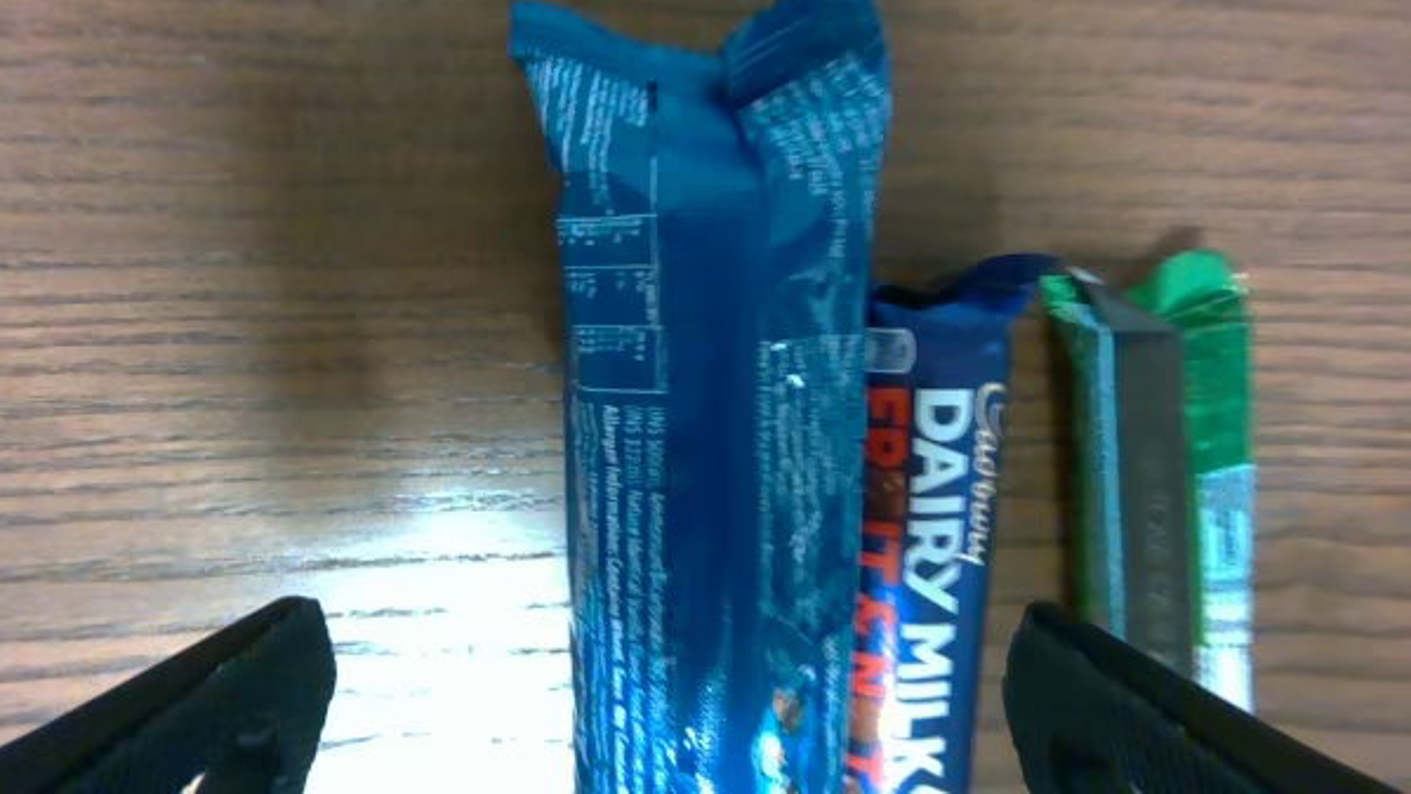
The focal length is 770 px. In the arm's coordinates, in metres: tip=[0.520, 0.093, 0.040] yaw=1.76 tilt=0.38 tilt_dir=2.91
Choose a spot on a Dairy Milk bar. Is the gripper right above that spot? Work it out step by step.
Dairy Milk bar: pixel (929, 583)
Where the gripper would land: (648, 620)
Gap right in the image ~ 0.052 m
Gap up in the image ~ -0.006 m (as if seen from straight overhead; perspective puts the point's pixel above the landing spot)
Image right, in the arm's axes = (cos(yaw), sin(yaw)) = (cos(1.76), sin(1.76)) = (-0.188, 0.982)
Image up, in the arm's axes = (-sin(yaw), cos(yaw)) = (-0.982, -0.188)
Move = gap right * image right + gap up * image up = 0.052 * (-0.188, 0.982) + (-0.006) * (-0.982, -0.188) = (-0.004, 0.052) m
New position = tip + move = (0.520, 0.093) + (-0.004, 0.052) = (0.516, 0.145) m
Length of the move = sqrt((-0.004)**2 + 0.052**2) = 0.052 m
Lined up (within 0.02 m)? 0.052 >= 0.02, so no
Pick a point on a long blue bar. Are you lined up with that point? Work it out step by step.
Long blue bar: pixel (705, 418)
Where the gripper would land: (648, 620)
Gap right in the image ~ 0.007 m
Gap up in the image ~ 0.027 m
Image right, in the arm's axes = (cos(yaw), sin(yaw)) = (cos(1.76), sin(1.76)) = (-0.188, 0.982)
Image up, in the arm's axes = (-sin(yaw), cos(yaw)) = (-0.982, -0.188)
Move = gap right * image right + gap up * image up = 0.007 * (-0.188, 0.982) + 0.027 * (-0.982, -0.188) = (-0.028, 0.002) m
New position = tip + move = (0.520, 0.093) + (-0.028, 0.002) = (0.492, 0.095) m
Length of the move = sqrt((-0.028)**2 + 0.002**2) = 0.028 m
Lined up (within 0.02 m)? 0.028 >= 0.02, so no
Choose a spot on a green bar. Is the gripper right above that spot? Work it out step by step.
Green bar: pixel (1164, 488)
Where the gripper would land: (648, 620)
Gap right in the image ~ 0.097 m
Gap up in the image ~ 0.009 m
Image right, in the arm's axes = (cos(yaw), sin(yaw)) = (cos(1.76), sin(1.76)) = (-0.188, 0.982)
Image up, in the arm's axes = (-sin(yaw), cos(yaw)) = (-0.982, -0.188)
Move = gap right * image right + gap up * image up = 0.097 * (-0.188, 0.982) + 0.009 * (-0.982, -0.188) = (-0.027, 0.094) m
New position = tip + move = (0.520, 0.093) + (-0.027, 0.094) = (0.493, 0.187) m
Length of the move = sqrt((-0.027)**2 + 0.094**2) = 0.098 m
Lined up (within 0.02 m)? 0.098 >= 0.02, so no
